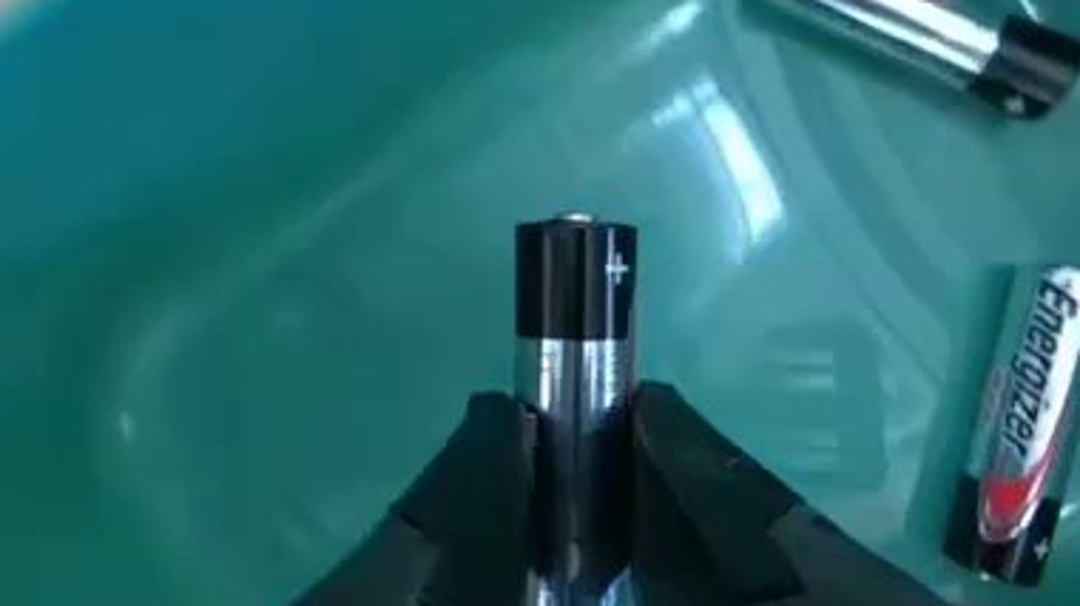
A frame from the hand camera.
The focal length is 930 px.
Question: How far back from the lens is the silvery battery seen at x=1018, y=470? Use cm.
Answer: ~14.3 cm

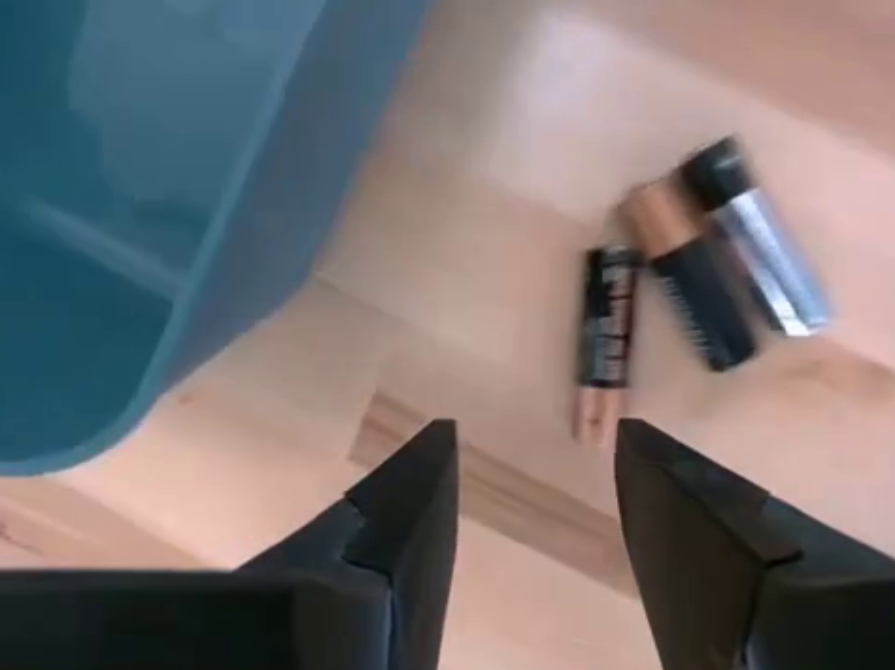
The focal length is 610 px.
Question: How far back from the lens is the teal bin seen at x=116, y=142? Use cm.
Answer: ~16.2 cm

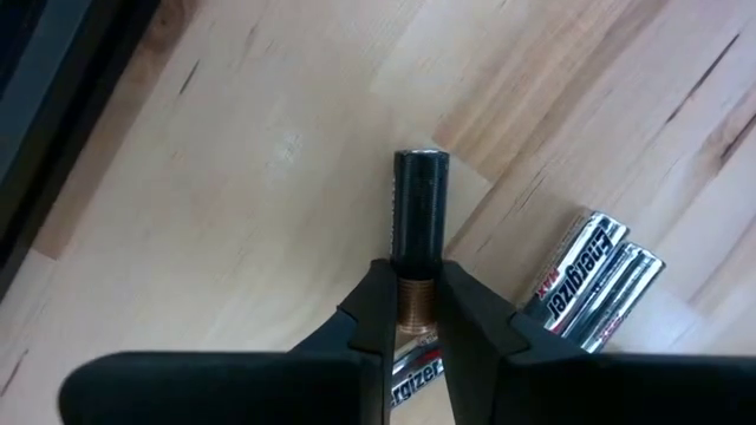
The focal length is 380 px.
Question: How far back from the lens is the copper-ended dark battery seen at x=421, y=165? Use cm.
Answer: ~9.4 cm

